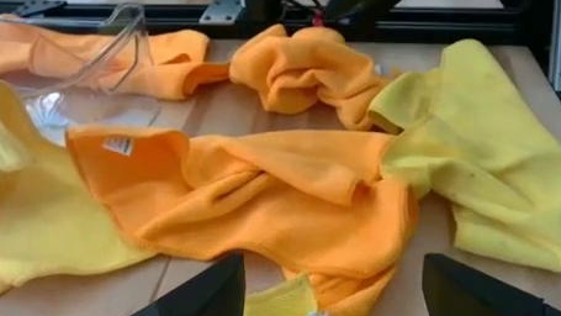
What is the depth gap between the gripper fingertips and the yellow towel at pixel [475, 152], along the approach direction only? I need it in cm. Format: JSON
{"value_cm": 22}

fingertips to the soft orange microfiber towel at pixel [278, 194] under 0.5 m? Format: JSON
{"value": true}

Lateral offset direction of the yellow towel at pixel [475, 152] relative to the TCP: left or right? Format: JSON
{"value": "right"}

